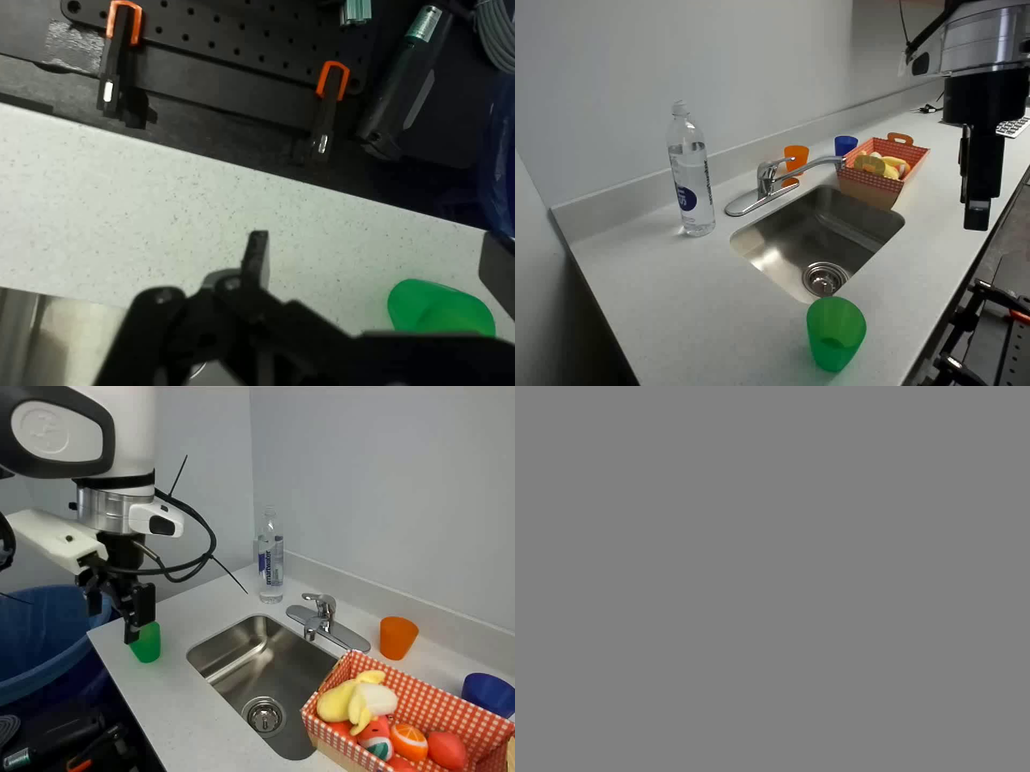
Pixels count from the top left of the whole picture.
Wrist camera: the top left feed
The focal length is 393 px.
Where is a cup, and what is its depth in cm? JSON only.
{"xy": [436, 307], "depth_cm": 31.9}
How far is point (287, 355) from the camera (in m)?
0.087
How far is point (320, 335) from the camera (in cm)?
8.7
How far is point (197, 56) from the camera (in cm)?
40.1
